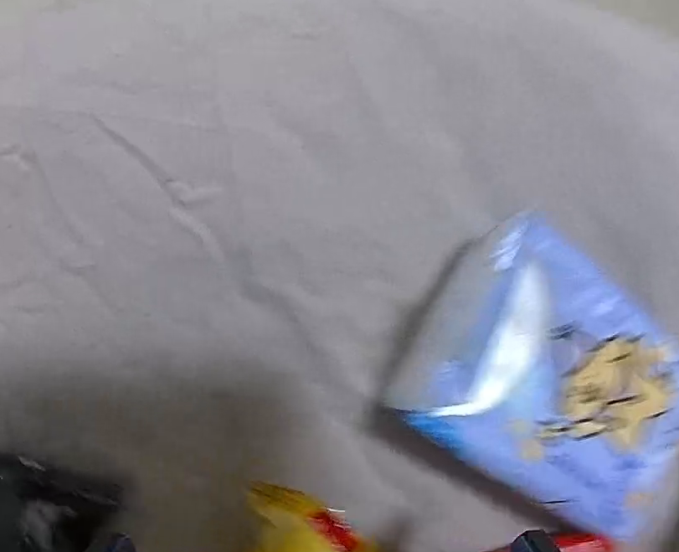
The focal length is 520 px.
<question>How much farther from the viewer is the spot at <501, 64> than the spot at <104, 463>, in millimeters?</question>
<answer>34 millimetres.</answer>
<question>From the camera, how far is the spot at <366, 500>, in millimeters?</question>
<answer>138 millimetres.</answer>
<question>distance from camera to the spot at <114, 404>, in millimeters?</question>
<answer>132 millimetres.</answer>
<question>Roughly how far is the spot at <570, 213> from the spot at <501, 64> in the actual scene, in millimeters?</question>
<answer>58 millimetres.</answer>
